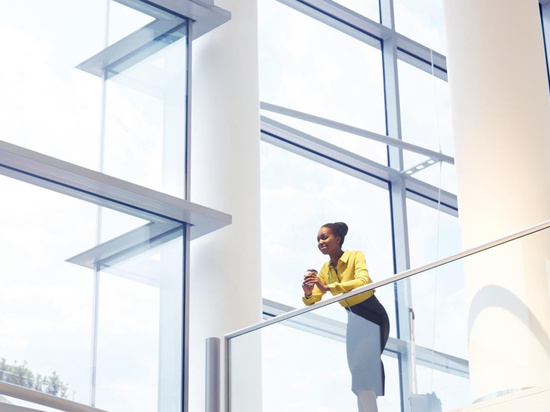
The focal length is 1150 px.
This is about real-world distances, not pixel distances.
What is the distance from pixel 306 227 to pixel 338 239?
490cm

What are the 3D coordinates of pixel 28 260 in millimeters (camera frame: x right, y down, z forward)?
(-2136, 476, 9934)

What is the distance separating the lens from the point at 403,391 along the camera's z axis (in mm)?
8905

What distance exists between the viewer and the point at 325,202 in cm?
1531

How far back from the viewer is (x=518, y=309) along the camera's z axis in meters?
8.91

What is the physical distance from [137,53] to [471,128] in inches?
140

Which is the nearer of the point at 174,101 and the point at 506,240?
the point at 506,240

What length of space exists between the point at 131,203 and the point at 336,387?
2887 mm

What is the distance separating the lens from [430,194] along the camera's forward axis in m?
16.7

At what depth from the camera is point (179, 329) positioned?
435 inches

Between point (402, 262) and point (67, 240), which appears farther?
point (402, 262)

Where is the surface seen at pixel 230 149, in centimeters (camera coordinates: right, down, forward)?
(-46, -59, 1199)

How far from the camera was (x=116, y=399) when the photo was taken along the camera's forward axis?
33.3 ft

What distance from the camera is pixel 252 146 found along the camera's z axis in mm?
12205

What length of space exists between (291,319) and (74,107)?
9.72 ft

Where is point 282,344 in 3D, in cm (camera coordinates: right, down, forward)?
(7, 121, 1004)

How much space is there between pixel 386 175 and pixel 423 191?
2.22 feet

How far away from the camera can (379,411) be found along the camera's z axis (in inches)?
356

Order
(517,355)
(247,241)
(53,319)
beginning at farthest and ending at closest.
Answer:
(247,241)
(53,319)
(517,355)

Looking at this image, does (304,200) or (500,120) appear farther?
(304,200)

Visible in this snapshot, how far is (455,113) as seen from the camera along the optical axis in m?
10.6

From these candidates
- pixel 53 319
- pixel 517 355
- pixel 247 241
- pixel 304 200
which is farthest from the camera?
pixel 304 200

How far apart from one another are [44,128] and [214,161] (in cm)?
205
